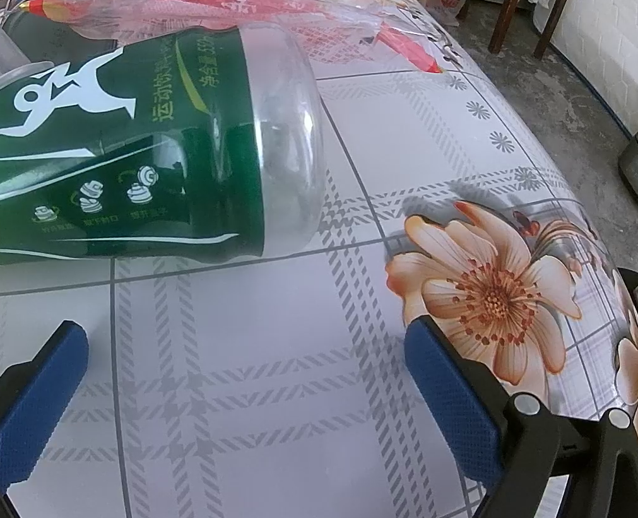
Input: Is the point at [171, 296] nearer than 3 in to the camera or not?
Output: No.
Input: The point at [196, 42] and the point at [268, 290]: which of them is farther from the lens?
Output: point at [268, 290]
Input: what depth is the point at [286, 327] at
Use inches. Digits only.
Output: 4.7
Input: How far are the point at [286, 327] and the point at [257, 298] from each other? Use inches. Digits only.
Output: 0.5
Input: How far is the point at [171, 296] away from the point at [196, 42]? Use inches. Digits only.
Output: 3.1
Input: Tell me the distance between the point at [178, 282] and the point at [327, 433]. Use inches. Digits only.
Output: 2.7
